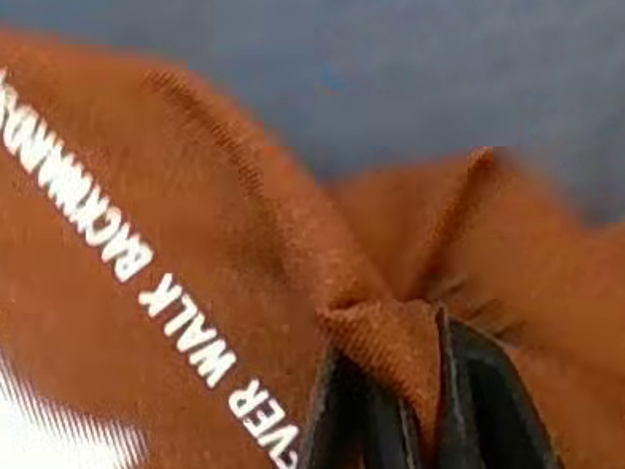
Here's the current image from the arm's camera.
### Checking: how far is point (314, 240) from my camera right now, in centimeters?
12.9cm

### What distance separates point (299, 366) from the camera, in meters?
0.126m

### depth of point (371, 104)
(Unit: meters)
0.144m

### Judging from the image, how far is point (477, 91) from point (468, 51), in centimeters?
0.6cm

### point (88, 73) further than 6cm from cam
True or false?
true

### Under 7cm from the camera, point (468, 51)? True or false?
false

